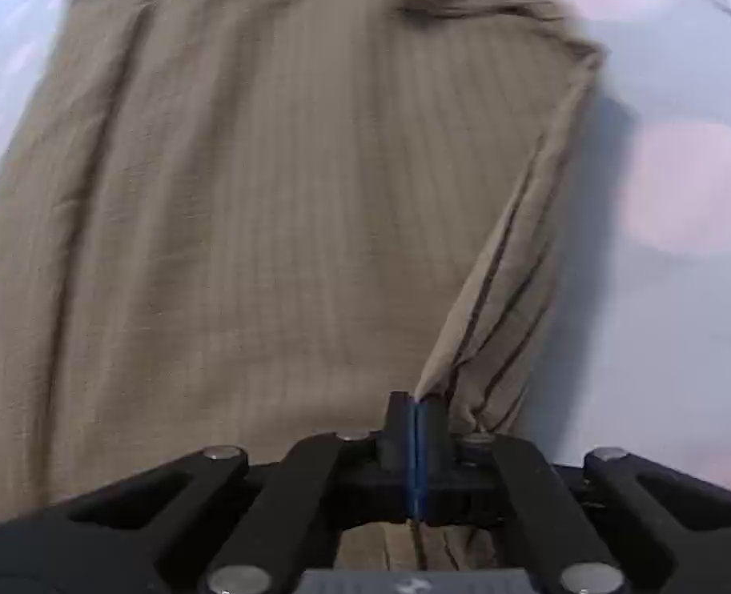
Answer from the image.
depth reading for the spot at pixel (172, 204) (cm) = 33.3
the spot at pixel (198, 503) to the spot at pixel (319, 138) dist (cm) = 26.4
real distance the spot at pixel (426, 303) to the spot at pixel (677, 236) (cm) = 10.8
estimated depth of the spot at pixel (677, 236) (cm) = 21.6
